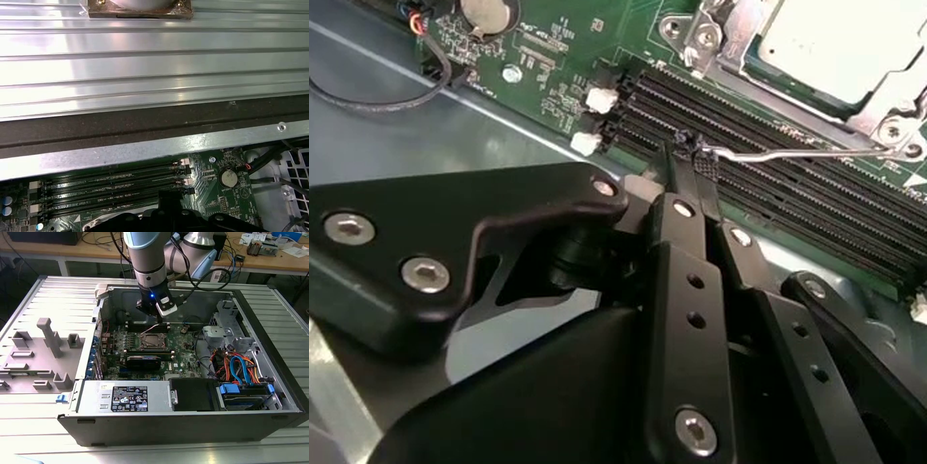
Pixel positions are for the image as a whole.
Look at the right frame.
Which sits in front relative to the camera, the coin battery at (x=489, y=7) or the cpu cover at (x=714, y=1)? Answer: When the coin battery at (x=489, y=7) and the cpu cover at (x=714, y=1) are compared by distance to the camera, the closer is the cpu cover.
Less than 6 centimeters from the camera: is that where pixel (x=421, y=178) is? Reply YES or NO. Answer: NO
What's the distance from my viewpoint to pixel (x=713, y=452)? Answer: Pixel (x=713, y=452) appears at a camera distance of 6.3 centimeters.
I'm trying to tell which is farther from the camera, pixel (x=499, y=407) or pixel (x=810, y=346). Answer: Of the pair pixel (x=499, y=407) and pixel (x=810, y=346), the one farther out is pixel (x=810, y=346).
